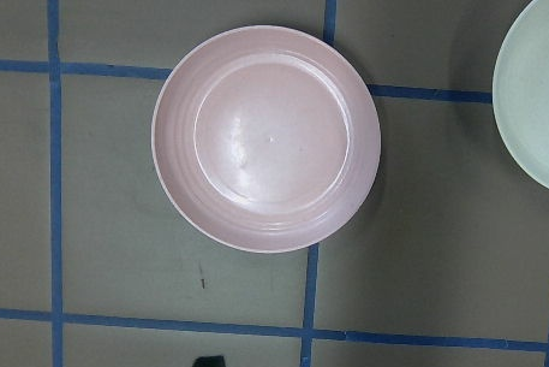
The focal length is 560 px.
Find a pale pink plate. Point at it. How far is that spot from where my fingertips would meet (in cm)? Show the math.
Where the fingertips would meet: at (392, 366), depth: about 16.0 cm
Pale pink plate: at (267, 132), depth: about 51.0 cm
Forward = object depth - fingertip depth = 51.0 - 16.0 = 35.0 cm
Right of the fingertips: about -8.7 cm
Down from the fingertips: about -8.8 cm
Straight-line distance = sqrt(forward^2 + right^2 + down^2) = sqrt(35.0^2 + (-8.7)^2 + (-8.8)^2) = 37.1 cm
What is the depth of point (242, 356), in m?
0.551
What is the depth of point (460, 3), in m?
0.495
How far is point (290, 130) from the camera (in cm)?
51.0
